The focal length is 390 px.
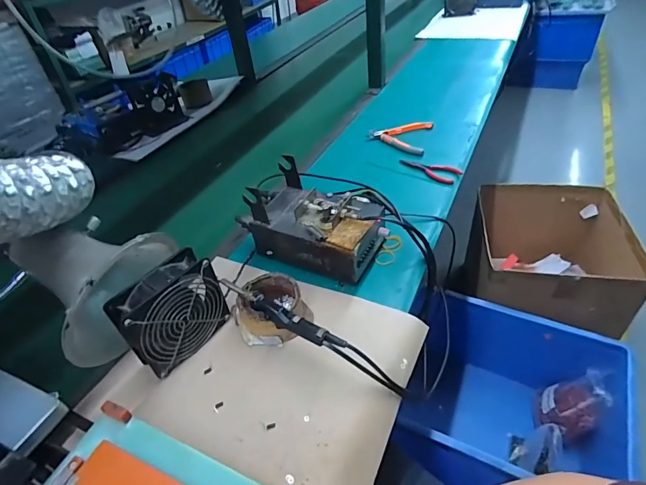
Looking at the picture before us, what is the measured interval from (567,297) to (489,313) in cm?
19.9

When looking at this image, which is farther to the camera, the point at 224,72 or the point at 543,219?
the point at 543,219

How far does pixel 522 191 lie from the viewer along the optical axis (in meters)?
1.392

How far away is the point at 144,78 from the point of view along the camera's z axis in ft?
3.277

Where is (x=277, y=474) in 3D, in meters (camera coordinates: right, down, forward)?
(-0.046, 0.231, 0.390)

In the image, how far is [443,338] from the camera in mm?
1119

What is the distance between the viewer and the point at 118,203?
695 mm

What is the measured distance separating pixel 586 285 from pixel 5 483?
3.893 ft

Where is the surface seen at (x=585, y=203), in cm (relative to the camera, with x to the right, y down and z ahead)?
(87.5, -12.8, 130.8)

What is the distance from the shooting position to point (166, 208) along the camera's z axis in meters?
0.717

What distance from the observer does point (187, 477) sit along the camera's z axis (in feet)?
1.234

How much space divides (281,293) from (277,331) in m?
0.067

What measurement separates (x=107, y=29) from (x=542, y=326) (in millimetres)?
2641

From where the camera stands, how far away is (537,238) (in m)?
1.441

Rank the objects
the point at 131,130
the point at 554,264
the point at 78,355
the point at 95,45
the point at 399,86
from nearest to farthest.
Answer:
the point at 78,355 < the point at 131,130 < the point at 399,86 < the point at 554,264 < the point at 95,45

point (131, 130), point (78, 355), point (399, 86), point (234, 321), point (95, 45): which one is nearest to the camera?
point (78, 355)

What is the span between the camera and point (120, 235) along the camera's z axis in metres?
0.577

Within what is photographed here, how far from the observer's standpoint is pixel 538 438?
0.942m

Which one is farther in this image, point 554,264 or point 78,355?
point 554,264

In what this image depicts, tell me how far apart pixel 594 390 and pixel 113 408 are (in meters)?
1.079

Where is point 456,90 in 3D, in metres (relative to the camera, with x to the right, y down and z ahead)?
(0.375, -0.428, 1.101)

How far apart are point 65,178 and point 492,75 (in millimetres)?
1134
